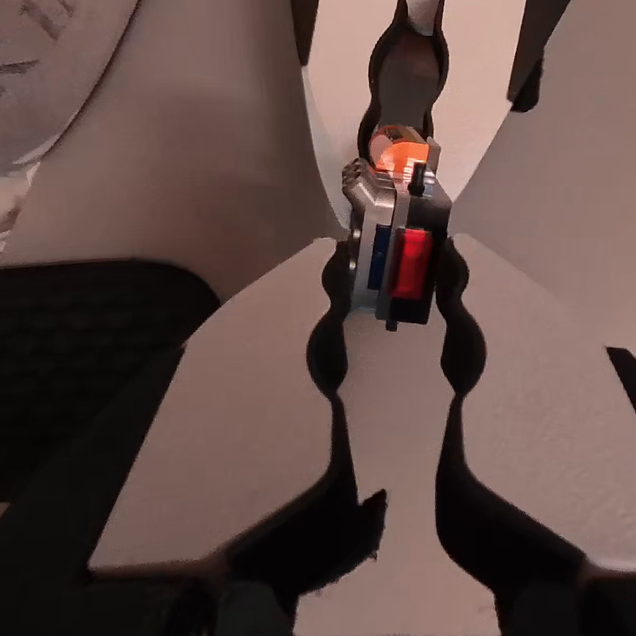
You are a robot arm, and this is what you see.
From the lens, the spot at column 232, row 604 is about 2.5in away.
The camera depth at the spot at column 144, row 511 is 2.9in.
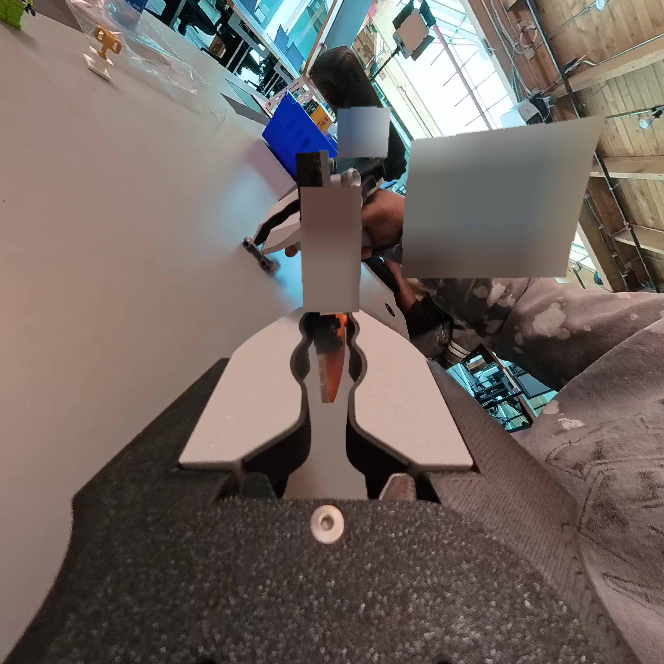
From the lens, the table at column 108, row 215 is about 6.7in away.
The camera depth at the Lego assembly at column 330, row 359 is 5.0in.
